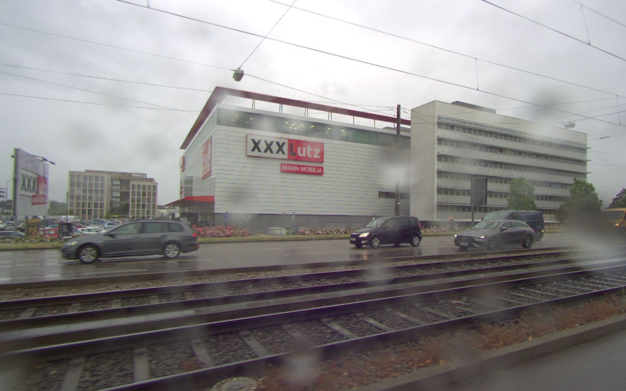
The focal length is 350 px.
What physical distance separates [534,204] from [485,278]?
4472cm

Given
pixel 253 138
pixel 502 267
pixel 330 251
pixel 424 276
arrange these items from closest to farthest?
pixel 424 276
pixel 502 267
pixel 330 251
pixel 253 138

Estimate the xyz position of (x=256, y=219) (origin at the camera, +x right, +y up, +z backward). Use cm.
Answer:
(-1205, -493, -7408)

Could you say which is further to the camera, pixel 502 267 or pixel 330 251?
pixel 330 251

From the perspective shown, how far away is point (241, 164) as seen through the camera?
240 ft

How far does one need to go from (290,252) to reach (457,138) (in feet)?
237

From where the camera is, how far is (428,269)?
1072cm

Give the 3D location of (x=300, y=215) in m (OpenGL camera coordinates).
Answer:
(-2.91, -4.28, -78.51)

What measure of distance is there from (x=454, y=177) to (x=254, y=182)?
143 ft

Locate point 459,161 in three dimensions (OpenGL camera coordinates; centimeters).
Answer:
(3252, 723, -7735)

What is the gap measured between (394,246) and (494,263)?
20.4 feet

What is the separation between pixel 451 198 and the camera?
250 feet

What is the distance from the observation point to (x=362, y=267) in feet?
35.4

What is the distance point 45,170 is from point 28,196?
503 cm

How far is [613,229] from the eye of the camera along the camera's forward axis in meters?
29.6

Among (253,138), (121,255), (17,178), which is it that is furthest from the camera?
(253,138)

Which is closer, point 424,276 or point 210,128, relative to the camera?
point 424,276

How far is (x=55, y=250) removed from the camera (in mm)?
19424

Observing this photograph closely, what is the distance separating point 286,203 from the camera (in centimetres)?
7707

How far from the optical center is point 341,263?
11107 mm

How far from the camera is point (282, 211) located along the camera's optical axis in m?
76.8

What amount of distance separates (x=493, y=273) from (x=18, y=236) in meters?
27.9

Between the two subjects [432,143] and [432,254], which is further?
[432,143]
